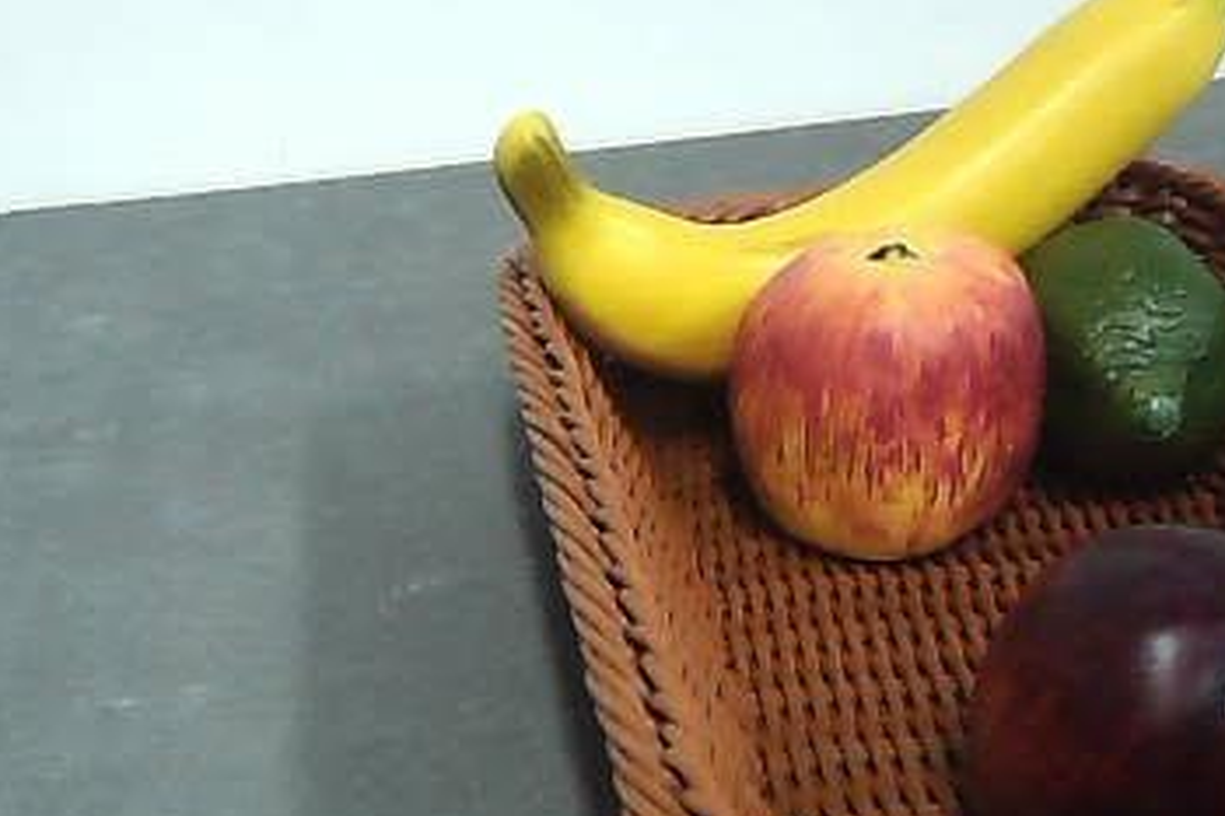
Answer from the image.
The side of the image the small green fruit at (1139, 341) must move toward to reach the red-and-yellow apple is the left.
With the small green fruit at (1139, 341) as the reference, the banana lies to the left in the picture.
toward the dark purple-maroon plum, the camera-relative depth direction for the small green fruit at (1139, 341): closer
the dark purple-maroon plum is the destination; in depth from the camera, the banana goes closer
